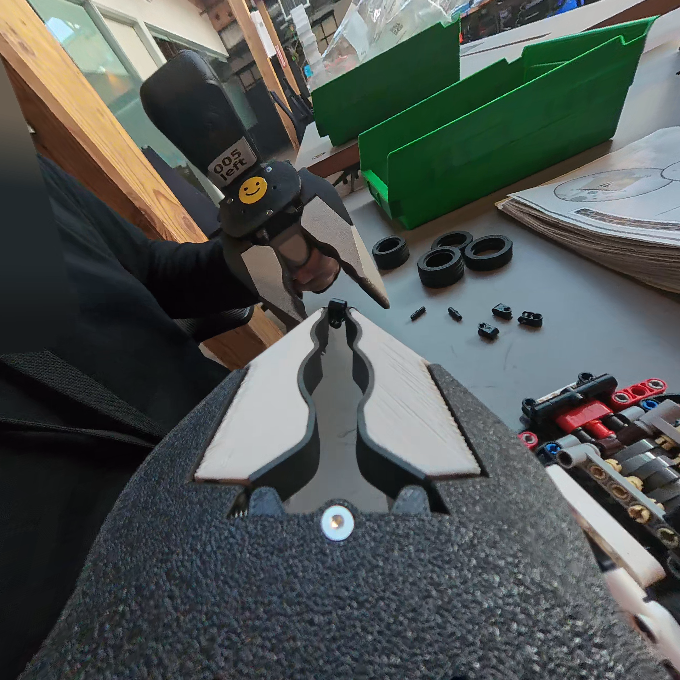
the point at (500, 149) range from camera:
33.8 centimetres.
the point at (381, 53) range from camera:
52.0 centimetres.
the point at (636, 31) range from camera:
29.5 centimetres.
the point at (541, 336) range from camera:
20.7 centimetres.
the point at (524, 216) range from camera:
29.2 centimetres.
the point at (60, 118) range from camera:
56.0 centimetres.
